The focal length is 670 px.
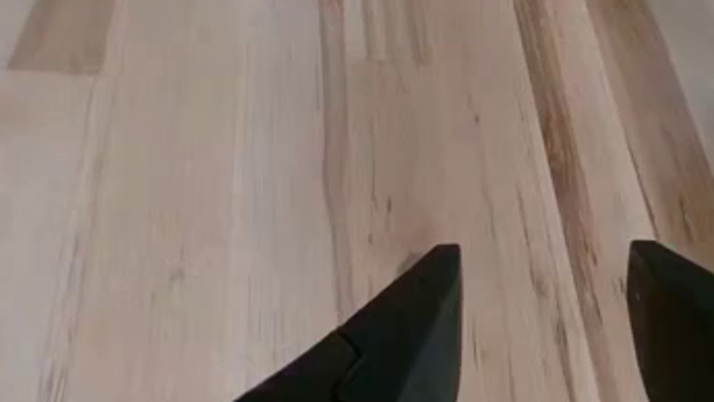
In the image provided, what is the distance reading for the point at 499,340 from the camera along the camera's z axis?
24.9 centimetres

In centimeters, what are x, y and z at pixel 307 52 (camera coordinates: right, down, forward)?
(-2.0, -6.5, 29.8)

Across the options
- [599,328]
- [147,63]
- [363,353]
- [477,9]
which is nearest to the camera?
[363,353]

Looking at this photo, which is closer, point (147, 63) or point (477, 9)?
point (147, 63)

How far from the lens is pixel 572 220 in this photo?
0.277 m

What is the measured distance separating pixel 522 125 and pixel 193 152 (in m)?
0.139

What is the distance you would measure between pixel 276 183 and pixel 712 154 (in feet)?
0.691

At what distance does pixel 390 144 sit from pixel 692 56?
0.611 ft

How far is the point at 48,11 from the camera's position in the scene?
28.8cm

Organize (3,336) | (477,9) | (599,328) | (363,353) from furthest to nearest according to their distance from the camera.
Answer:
(477,9), (599,328), (3,336), (363,353)

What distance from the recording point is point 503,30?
1.063 ft

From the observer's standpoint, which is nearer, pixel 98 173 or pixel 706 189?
pixel 98 173

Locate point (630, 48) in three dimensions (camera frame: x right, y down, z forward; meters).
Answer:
(0.145, -0.081, 0.333)

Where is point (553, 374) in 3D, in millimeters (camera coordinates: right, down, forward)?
(73, 65, 245)

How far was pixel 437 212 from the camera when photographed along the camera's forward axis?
0.271 meters

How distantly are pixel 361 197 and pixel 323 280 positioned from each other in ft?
0.122

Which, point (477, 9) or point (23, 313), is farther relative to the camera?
point (477, 9)

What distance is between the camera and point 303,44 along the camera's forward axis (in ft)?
0.985

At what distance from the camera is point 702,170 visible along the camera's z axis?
30.2cm

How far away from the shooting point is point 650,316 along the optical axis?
0.088 m

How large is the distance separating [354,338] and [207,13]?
9.99 inches

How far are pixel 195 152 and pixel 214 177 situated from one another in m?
0.013

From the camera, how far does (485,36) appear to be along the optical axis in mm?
320
